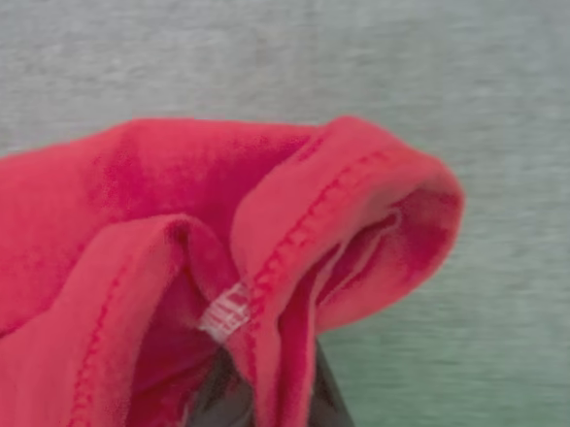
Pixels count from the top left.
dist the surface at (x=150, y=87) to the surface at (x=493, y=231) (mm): 104
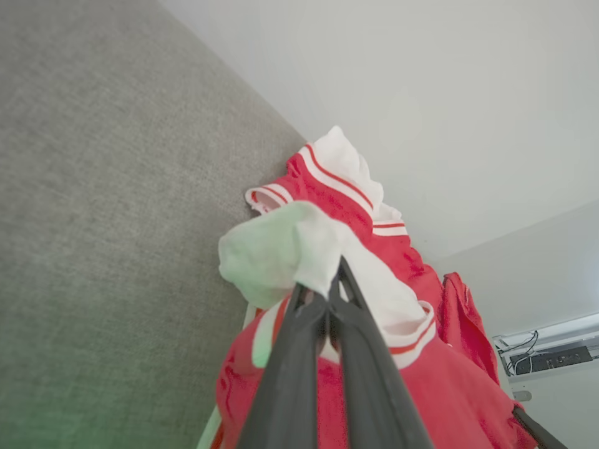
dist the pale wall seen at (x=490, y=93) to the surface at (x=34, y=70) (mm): 503
